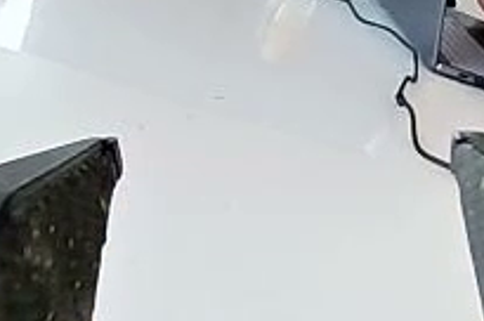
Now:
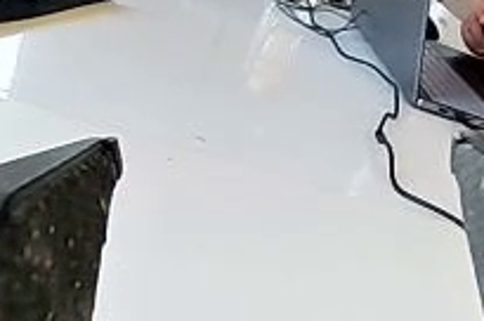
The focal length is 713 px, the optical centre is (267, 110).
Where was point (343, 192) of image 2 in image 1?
[364, 153]
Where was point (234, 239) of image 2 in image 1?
[256, 196]
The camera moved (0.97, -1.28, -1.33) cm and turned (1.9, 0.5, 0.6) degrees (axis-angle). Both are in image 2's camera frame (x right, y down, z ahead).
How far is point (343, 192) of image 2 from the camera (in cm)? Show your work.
In image 1: (364, 153)
Lens distortion: small
Corrected for the turn = (364, 153) rotated by (-1.9, -0.5, -0.6) degrees = (358, 176)
Shift in y = 176 - 192 = -16 px
Pixels from centre = 176 - 110 = 66 px
Depth = (focal length * move down - pixels from centre * move ahead) / shift = (713 * (-1.28) - 66 * (-1.33)) / (-16) = (-912.64 - (-87.78)) / (-16) = -824.86 / (-16) = 51.6 cm
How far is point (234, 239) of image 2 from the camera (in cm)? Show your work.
In image 1: (256, 196)
Lens distortion: small
Corrected for the turn = (256, 196) rotated by (-1.9, -0.5, -0.6) degrees = (251, 220)
Shift in y = 220 - 239 = -19 px
Pixels from centre = 220 - 110 = 110 px
Depth = (focal length * move down - pixels from centre * move ahead) / shift = (713 * (-1.28) - 110 * (-1.33)) / (-19) = (-912.64 - (-146.3)) / (-19) = -766.34 / (-19) = 40.3 cm
